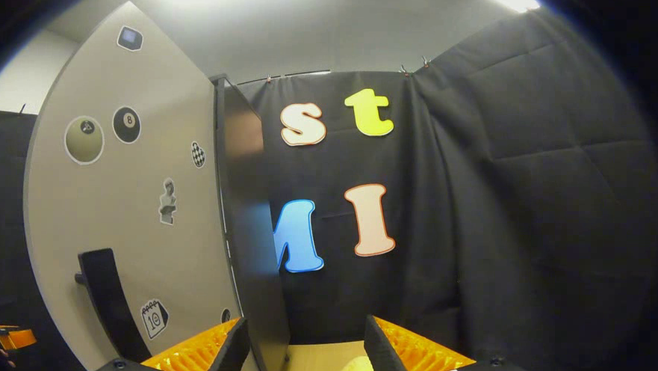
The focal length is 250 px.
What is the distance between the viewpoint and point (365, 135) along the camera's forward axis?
3.683 ft

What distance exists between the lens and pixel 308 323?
3.106 ft

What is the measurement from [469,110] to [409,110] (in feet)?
1.07

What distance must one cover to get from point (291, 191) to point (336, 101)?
1.872ft

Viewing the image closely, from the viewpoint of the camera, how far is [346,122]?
114.2 centimetres

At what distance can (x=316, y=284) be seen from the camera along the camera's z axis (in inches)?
38.70

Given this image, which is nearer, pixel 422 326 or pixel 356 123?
pixel 422 326

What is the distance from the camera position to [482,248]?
79.0 centimetres

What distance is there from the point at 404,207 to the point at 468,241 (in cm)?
32.4

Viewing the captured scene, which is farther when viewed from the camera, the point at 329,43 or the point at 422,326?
the point at 329,43

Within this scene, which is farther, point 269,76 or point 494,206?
point 269,76

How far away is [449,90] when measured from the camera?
0.83 metres

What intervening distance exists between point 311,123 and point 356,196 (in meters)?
0.45

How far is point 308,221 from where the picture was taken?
103.5 centimetres

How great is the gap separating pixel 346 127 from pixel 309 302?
948mm

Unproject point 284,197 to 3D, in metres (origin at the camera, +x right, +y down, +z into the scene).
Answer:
(-0.197, 0.056, 1.042)

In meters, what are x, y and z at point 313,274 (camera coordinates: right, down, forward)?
(-0.065, 0.445, 0.990)

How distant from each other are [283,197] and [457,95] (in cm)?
89.0

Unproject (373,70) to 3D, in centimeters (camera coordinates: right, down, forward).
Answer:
(25.5, -73.1, 118.8)

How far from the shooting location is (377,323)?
0.12 meters

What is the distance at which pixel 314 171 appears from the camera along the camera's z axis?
108.1 centimetres
